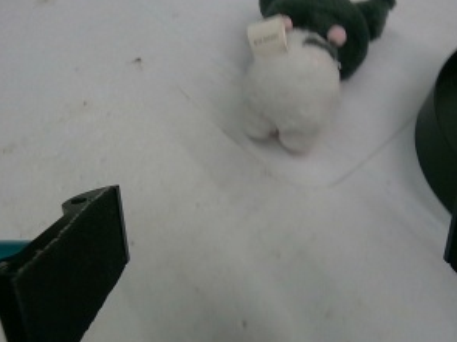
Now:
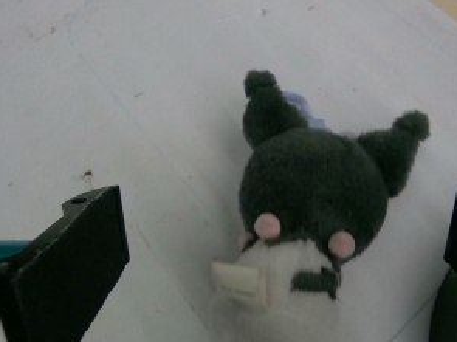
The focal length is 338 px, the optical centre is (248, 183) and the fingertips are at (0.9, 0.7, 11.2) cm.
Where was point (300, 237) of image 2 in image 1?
[306, 29]
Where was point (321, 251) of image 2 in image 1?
[322, 37]
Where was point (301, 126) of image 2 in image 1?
out of view
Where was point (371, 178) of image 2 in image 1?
[355, 12]
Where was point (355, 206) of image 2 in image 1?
[345, 20]
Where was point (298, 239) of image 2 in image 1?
[305, 29]
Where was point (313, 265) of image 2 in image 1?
[318, 38]
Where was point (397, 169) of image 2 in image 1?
[374, 23]
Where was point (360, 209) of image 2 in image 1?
[348, 23]
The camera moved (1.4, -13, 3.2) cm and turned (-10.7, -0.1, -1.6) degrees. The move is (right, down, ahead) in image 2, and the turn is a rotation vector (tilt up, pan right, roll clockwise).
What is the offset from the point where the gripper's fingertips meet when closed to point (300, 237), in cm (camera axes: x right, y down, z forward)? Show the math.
In image 1: (306, 29)
Lens distortion: small
With the camera's turn undone = (306, 29) rotated by (10.7, 0.1, 1.6) degrees = (319, -53)
Shift in y = -53 − 237 = -290 px
Pixels from centre = -53 − 183 = -236 px
Depth = (focal length × move down − pixels from centre × move ahead) ÷ shift = (338 × (-13) − (-236) × 3.2) ÷ (-290) = (-4394 − (-755.2)) ÷ (-290) = -3638.8 ÷ (-290) = 12.5 cm
Right of the camera = (x − centre x) × depth ÷ focal length = (300 − 248) × 12.5 ÷ 338 = 1.9 cm
Down from the camera = (y − centre y) × depth ÷ focal length = (237 − 183) × 12.5 ÷ 338 = 2.0 cm
Offset = (right, down, depth) − fingertips = (1.9, 2.0, 12.5) − (0.9, 0.7, 11.2) = (1.0, 1.3, 1.3) cm
Between the fingers? maybe
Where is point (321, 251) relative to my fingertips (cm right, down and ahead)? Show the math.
In image 1: (322, 37)
Lens distortion: small
With the camera's turn undone = (322, 37) rotated by (10.7, 0.1, 1.6) degrees = (336, -43)
Shift in y = -43 − 251 = -294 px
Pixels from centre = -43 − 183 = -226 px
Depth = (focal length × move down − pixels from centre × move ahead) ÷ shift = (338 × (-13) − (-226) × 3.2) ÷ (-294) = (-4394 − (-723.2)) ÷ (-294) = -3670.8 ÷ (-294) = 12.5 cm
Right of the camera = (x − centre x) × depth ÷ focal length = (321 − 248) × 12.5 ÷ 338 = 2.7 cm
Down from the camera = (y − centre y) × depth ÷ focal length = (251 − 183) × 12.5 ÷ 338 = 2.5 cm
Offset = (right, down, depth) − fingertips = (2.7, 2.5, 12.5) − (0.9, 0.7, 11.2) = (1.8, 1.8, 1.3) cm
Between the fingers? no
